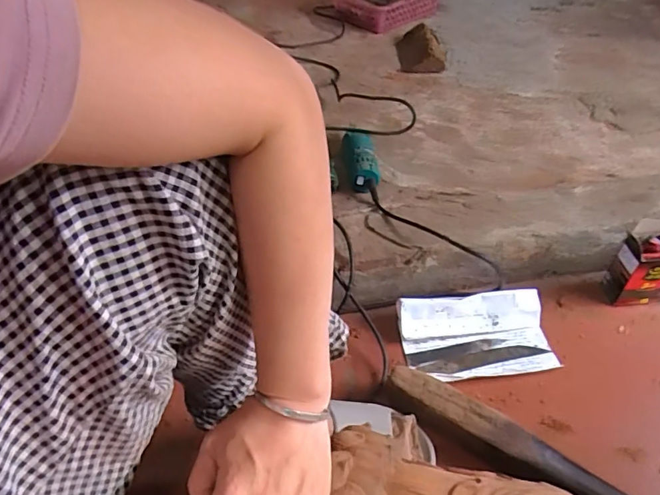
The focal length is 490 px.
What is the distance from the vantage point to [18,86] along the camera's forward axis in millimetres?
183

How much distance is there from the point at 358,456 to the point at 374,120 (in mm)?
836

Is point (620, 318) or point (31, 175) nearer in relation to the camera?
point (31, 175)

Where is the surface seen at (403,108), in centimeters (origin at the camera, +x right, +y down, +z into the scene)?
(17.0, -31.9, 111.0)

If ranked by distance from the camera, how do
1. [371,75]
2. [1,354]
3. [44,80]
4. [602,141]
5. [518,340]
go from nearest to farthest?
[44,80] < [1,354] < [518,340] < [602,141] < [371,75]

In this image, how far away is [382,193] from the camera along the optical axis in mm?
817

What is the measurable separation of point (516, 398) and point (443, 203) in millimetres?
327

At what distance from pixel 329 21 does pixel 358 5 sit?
0.12 meters

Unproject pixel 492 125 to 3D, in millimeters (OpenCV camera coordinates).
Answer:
(377, -284, 1108)

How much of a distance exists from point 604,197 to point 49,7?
83.3 centimetres

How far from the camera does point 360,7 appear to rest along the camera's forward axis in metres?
1.45

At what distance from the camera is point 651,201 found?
0.79 meters

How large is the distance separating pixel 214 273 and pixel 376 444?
196 mm

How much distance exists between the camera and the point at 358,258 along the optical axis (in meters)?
0.71

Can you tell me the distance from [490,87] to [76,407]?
1.22 m

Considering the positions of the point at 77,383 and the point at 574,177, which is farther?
the point at 574,177

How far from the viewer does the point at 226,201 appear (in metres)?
0.30

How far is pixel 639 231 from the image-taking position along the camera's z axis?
2.308 ft

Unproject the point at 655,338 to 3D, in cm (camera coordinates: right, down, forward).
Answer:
(50.0, 14.0, 71.6)

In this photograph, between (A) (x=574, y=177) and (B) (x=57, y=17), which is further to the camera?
(A) (x=574, y=177)

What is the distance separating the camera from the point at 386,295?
75.1cm

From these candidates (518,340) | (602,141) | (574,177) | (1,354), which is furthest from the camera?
(602,141)

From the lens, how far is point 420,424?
1.959ft
